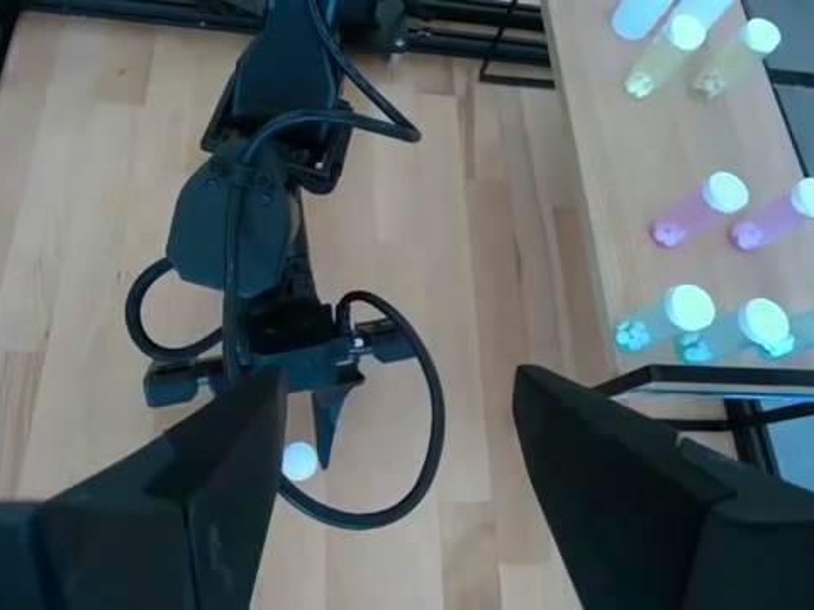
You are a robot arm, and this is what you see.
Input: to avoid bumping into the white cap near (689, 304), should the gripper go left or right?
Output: left
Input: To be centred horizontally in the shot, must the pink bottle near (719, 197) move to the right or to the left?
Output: left
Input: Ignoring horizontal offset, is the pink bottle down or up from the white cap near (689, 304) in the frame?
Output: up
